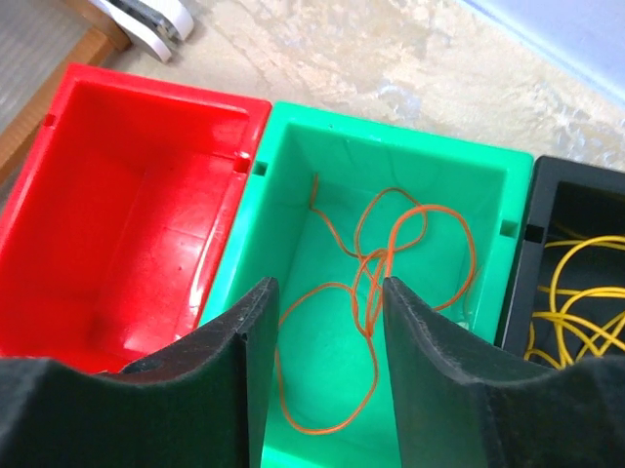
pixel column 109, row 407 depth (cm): 4.6
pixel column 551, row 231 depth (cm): 20.5
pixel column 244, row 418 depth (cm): 9.5
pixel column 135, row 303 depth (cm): 28.0
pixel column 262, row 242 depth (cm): 20.4
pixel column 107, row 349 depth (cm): 27.6
